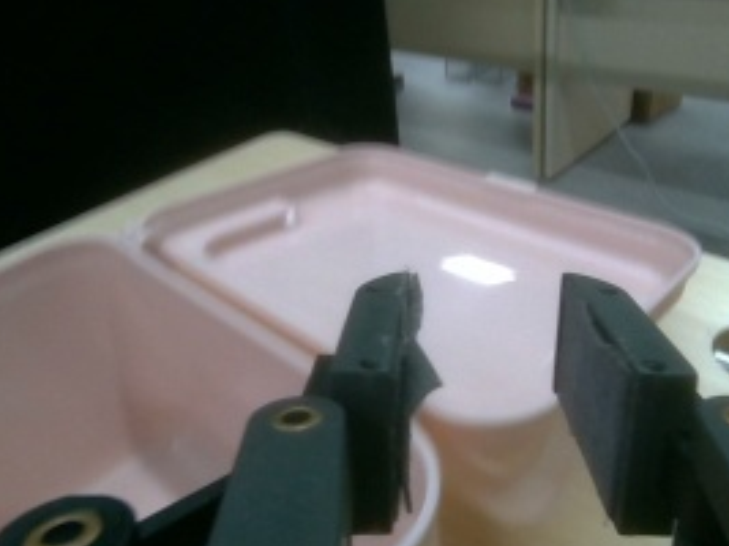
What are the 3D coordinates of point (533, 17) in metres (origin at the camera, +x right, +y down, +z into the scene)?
(0.437, -0.658, 1.493)

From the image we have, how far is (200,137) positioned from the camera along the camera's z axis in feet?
3.94

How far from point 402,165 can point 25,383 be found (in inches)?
12.37

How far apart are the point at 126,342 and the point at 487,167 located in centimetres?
163.4

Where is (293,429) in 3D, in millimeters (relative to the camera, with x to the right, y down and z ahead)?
(-8, 18, 67)

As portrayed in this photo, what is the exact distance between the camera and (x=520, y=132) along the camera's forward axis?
2.00 m

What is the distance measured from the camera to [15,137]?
3.215ft

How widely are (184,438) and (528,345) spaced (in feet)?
0.64

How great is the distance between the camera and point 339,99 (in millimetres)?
1426

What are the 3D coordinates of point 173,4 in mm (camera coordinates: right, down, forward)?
(-330, -470, 1083)

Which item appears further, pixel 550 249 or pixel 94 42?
pixel 94 42

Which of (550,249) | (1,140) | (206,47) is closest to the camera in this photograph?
(550,249)

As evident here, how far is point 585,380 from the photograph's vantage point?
0.09 m

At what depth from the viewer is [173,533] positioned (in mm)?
64

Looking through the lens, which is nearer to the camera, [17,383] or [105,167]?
[17,383]

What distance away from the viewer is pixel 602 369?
0.08 metres

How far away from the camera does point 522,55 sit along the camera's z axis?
1574 mm

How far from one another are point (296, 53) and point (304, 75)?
5.0 centimetres

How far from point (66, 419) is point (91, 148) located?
87.3 centimetres

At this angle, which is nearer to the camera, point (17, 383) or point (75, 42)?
point (17, 383)

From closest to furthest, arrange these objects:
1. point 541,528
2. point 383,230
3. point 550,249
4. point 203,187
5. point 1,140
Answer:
point 541,528
point 550,249
point 383,230
point 203,187
point 1,140

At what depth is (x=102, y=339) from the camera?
29.8cm

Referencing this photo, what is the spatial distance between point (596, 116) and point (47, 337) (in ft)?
6.01
